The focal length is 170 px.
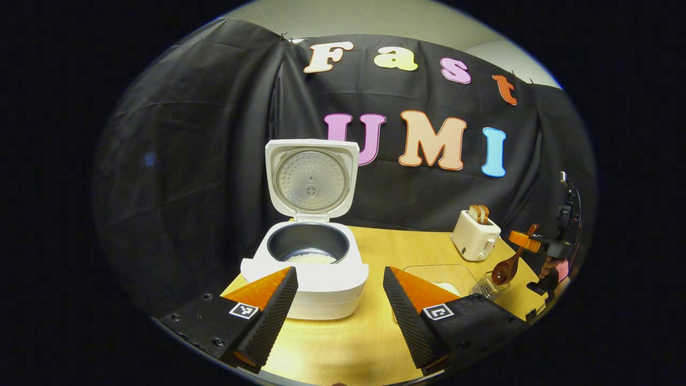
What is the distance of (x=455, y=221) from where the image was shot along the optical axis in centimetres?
74.8

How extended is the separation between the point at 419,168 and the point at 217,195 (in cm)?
88.1

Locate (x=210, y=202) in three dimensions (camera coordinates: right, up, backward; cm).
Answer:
(-51.5, -2.9, -52.2)

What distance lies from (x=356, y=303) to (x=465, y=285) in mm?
332

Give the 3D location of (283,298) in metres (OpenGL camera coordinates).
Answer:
(-0.042, -0.081, -0.094)

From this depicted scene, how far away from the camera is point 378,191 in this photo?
0.805 meters

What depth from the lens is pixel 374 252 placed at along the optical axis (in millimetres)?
576

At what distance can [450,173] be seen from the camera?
686mm

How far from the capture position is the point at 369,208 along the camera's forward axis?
33.18 inches

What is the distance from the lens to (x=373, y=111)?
0.684 metres

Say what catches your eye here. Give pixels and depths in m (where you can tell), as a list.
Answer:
- clear chopstick holder (491, 287)
- white toaster (474, 236): 0.446 m
- white rice cooker (305, 278): 0.223 m
- wooden table (348, 343)
- wooden spoon (506, 271)

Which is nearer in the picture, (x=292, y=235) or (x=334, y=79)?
(x=292, y=235)

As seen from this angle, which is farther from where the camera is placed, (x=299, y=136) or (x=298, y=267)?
(x=299, y=136)

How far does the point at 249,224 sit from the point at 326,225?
51.0 centimetres

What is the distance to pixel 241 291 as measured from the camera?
0.085 m

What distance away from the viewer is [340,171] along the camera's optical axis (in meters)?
0.411

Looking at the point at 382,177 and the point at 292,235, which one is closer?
the point at 292,235

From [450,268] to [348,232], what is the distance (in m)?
0.334
